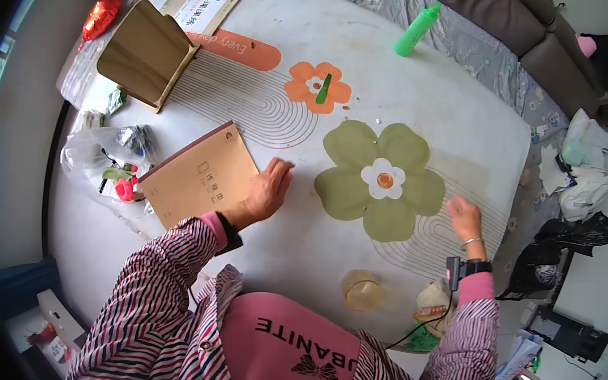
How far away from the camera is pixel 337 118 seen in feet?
1.615

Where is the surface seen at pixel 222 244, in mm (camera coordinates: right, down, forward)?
(-142, 93, 381)

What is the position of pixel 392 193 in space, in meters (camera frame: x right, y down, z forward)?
(0.196, 0.008, 0.496)

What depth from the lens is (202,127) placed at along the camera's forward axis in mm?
491

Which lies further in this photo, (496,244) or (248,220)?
(496,244)

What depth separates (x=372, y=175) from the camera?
0.493 m

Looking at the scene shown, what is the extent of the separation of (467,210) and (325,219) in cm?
29.9

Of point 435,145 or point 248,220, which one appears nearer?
point 248,220

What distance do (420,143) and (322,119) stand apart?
233 millimetres

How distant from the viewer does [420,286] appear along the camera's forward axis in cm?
51.0

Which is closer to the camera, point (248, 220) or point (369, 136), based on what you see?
point (248, 220)

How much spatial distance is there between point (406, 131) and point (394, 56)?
0.197m

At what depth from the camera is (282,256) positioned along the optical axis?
49.5 cm

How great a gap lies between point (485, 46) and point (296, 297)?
4.616ft

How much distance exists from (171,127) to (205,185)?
0.576 ft

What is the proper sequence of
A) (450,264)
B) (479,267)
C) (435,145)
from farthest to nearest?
1. (435,145)
2. (450,264)
3. (479,267)

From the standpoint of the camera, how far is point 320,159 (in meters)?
0.493

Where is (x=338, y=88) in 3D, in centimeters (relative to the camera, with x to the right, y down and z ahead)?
(7.2, -22.7, 48.7)

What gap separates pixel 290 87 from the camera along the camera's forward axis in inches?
19.18

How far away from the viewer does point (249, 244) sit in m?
0.489

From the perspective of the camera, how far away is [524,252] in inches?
31.21

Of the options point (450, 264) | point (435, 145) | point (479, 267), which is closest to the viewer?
point (479, 267)

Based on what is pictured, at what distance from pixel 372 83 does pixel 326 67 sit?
113 mm
